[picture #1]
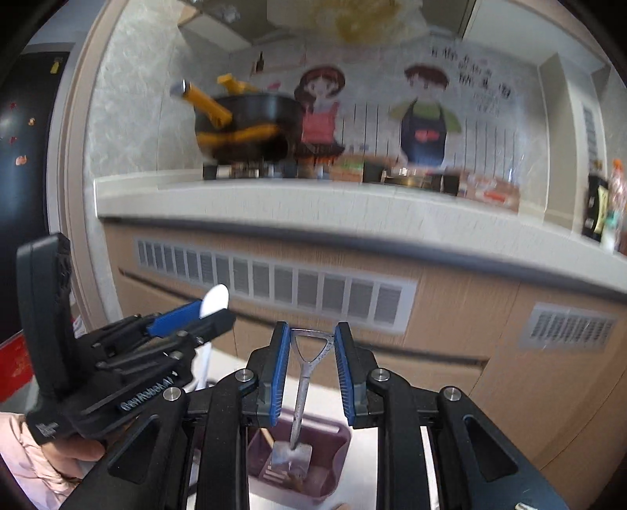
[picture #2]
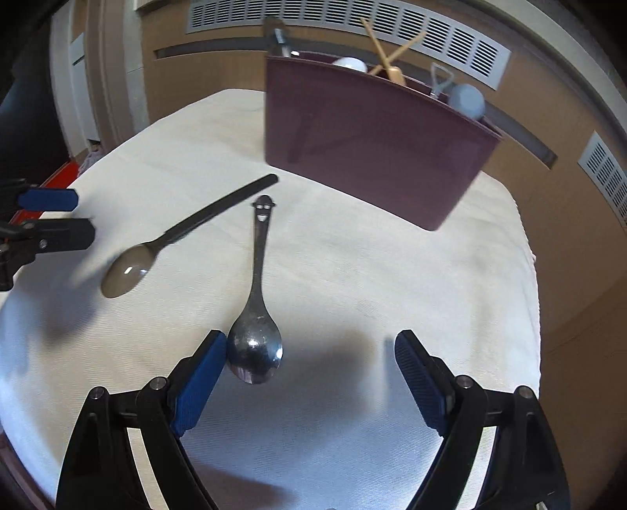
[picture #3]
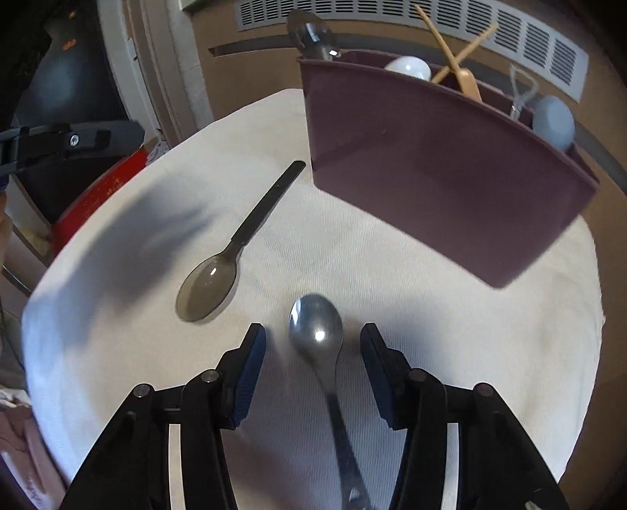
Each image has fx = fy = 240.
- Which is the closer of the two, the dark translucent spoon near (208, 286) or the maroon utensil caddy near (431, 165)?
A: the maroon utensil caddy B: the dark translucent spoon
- A
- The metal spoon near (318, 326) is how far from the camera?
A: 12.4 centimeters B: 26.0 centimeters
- A
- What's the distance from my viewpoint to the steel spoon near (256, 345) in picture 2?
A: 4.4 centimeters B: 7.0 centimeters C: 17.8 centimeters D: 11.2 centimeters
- D
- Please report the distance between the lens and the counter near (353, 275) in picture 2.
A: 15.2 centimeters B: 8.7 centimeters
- A
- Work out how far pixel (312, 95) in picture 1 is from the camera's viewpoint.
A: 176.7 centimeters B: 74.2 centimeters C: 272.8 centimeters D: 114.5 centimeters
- B
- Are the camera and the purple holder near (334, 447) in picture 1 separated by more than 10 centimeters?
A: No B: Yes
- B
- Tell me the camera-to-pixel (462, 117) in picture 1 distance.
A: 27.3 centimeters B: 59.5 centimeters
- B
